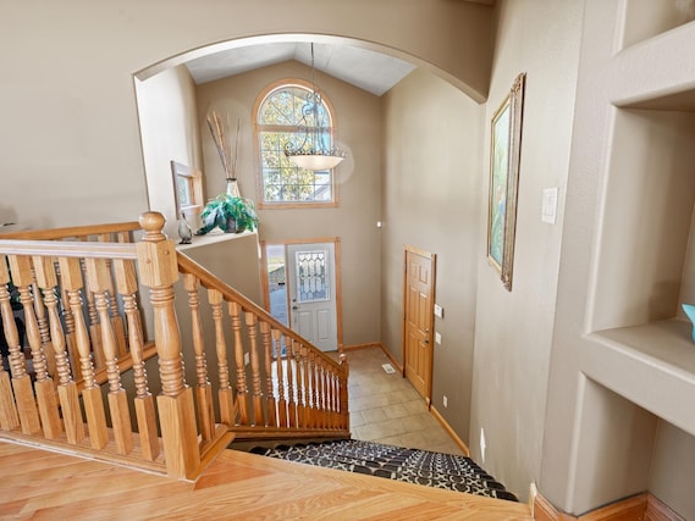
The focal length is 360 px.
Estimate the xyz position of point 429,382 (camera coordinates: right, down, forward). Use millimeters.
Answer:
(1090, 1614, 4678)

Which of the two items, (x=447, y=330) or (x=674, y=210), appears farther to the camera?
(x=447, y=330)

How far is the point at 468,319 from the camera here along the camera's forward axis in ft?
11.9

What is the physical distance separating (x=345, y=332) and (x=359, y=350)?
45cm

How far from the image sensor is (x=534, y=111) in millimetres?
1664

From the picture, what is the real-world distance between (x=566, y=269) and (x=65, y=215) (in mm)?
3044

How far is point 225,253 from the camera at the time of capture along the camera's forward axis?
11.4 feet

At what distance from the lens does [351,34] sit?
247 cm

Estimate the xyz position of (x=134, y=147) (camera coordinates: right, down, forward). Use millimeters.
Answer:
(-1482, -795, 2575)

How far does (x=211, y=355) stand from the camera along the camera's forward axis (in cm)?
326

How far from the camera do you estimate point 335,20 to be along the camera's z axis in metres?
2.46

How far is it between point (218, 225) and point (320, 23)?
2.19 meters

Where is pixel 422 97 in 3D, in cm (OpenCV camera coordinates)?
(96, -210, 454)

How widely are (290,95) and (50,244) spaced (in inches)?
210

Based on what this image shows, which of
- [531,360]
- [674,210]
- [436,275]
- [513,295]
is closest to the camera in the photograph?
[674,210]

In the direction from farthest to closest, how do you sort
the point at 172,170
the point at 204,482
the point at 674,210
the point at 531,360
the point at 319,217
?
the point at 319,217 > the point at 172,170 > the point at 531,360 > the point at 204,482 > the point at 674,210

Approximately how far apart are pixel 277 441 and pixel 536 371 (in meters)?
1.54

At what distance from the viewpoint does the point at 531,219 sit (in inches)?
67.5

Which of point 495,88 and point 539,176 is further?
point 495,88

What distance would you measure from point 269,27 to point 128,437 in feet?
8.20

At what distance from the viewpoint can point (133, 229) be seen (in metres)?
2.57

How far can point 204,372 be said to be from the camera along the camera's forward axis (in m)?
1.60

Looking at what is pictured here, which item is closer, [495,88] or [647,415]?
[647,415]
